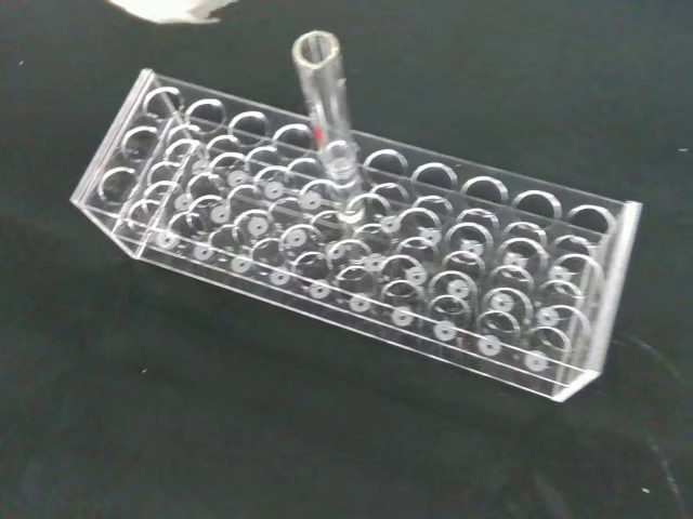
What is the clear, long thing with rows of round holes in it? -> It's a clear plastic test tube rack.
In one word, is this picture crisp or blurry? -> Blurry
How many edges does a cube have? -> Twelve edges
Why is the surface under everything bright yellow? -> The surface isn't yellow; it's a dark, nearly black colour.
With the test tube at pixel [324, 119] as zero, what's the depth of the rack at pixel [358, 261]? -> 10 centimeters
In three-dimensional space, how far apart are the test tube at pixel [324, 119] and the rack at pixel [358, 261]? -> 11 centimeters
